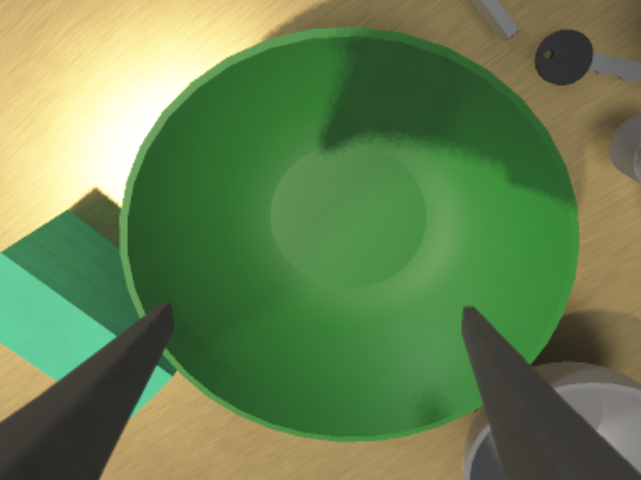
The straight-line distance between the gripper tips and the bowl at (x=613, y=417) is 0.216 m.
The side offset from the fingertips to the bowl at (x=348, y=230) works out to 0.008 m to the right.
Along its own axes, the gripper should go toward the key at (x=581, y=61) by 0.108 m to the right and 0.066 m up.
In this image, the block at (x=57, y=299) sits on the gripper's left.
